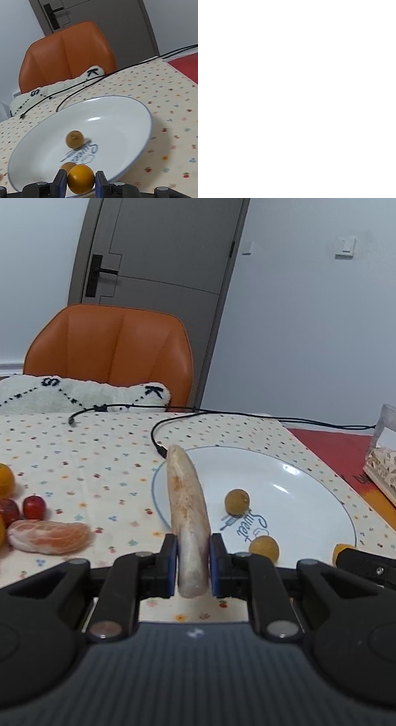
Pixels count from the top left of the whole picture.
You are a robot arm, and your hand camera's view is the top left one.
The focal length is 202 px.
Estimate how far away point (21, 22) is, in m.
1.453
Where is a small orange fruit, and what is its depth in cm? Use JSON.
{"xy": [81, 178], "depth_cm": 12.8}
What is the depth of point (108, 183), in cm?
10.8
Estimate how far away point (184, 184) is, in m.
0.180
